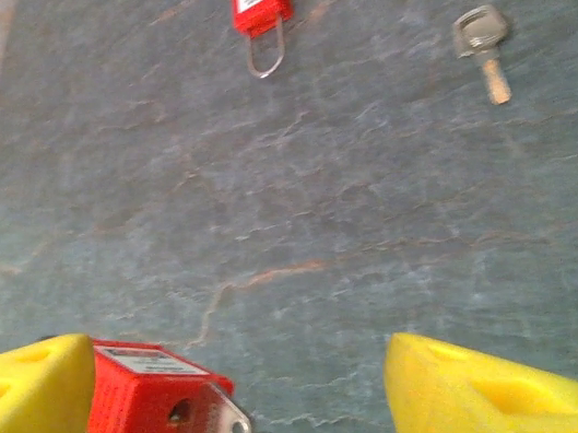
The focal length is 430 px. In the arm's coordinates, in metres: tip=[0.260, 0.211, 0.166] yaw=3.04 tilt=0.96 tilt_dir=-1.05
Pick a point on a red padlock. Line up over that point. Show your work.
Red padlock: at (261, 2)
Spot straight below the gripper: (438, 330)
Gap right in the picture: about -0.081 m
Gap up in the picture: about 0.212 m
Picture right, in the arm's axes = (cos(yaw), sin(yaw)) = (cos(3.04), sin(3.04)) = (-0.995, 0.101)
Picture up, in the arm's axes = (-sin(yaw), cos(yaw)) = (-0.101, -0.995)
Move = gap right * picture right + gap up * picture up = -0.081 * (-0.995, 0.101) + 0.212 * (-0.101, -0.995) = (0.059, -0.219) m
Goal = tip + move = (0.260, 0.211) + (0.059, -0.219) = (0.319, -0.008) m
Length of the move = sqrt(0.059^2 + (-0.219)^2) = 0.227 m
Already lined up (within 0.02 m)? 0.227 >= 0.02, so no
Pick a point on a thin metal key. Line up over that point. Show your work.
Thin metal key: at (480, 27)
Spot straight below the gripper: (438, 330)
Gap right in the picture: about 0.039 m
Gap up in the picture: about 0.147 m
Picture right, in the arm's axes = (cos(yaw), sin(yaw)) = (cos(3.04), sin(3.04)) = (-0.995, 0.101)
Picture up, in the arm's axes = (-sin(yaw), cos(yaw)) = (-0.101, -0.995)
Move = gap right * picture right + gap up * picture up = 0.039 * (-0.995, 0.101) + 0.147 * (-0.101, -0.995) = (-0.054, -0.142) m
Goal = tip + move = (0.260, 0.211) + (-0.054, -0.142) = (0.206, 0.069) m
Length of the move = sqrt((-0.054)^2 + (-0.142)^2) = 0.152 m
Already lined up (within 0.02 m)? 0.152 >= 0.02, so no
